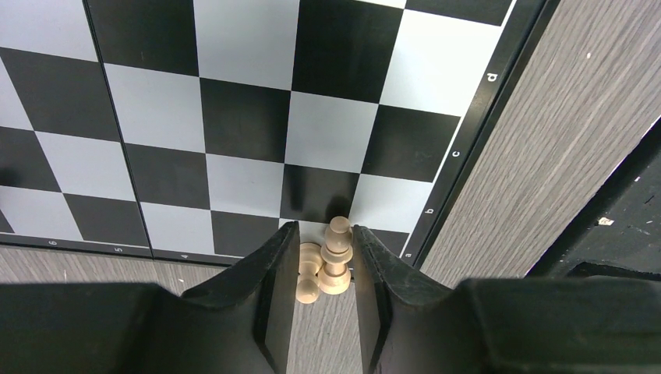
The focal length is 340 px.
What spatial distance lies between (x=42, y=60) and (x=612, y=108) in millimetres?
217

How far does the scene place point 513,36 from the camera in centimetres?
10.7

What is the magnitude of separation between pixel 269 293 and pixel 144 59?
89 mm

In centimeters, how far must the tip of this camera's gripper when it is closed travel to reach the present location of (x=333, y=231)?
0.5

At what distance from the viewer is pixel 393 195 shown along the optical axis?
0.488 ft

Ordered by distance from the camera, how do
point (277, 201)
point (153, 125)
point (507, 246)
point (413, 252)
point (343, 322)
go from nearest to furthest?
point (153, 125) → point (277, 201) → point (413, 252) → point (507, 246) → point (343, 322)

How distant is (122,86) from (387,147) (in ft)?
0.323

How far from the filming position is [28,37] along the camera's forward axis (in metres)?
0.107

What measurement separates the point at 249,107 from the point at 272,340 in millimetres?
80

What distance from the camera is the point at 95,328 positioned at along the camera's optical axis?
0.031 metres

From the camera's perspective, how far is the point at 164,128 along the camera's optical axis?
0.418ft

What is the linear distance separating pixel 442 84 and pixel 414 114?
14mm

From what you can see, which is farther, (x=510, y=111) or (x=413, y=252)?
(x=413, y=252)

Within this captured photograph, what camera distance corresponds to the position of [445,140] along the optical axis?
131 mm

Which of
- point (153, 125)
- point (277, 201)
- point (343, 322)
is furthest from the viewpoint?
point (343, 322)

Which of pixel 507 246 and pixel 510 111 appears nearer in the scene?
pixel 510 111

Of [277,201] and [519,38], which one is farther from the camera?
[277,201]

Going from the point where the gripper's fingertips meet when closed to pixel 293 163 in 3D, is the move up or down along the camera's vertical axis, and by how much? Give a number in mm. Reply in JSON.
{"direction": "up", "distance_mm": 28}

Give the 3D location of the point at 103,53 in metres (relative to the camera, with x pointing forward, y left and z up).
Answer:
(0.110, 0.075, 0.044)

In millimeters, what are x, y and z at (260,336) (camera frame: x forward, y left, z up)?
(66, 14, -29)

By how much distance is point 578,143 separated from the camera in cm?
15.2

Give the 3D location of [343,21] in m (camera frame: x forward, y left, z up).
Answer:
(0.104, -0.004, 0.052)

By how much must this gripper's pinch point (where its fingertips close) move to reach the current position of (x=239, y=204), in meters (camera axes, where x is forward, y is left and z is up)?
(0.003, 0.038, 0.011)

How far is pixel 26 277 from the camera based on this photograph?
0.702 ft

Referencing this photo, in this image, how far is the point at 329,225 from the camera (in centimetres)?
15.3

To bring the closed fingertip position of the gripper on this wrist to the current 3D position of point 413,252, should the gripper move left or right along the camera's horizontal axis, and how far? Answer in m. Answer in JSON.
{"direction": "right", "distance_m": 0.046}

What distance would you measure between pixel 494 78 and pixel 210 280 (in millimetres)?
110
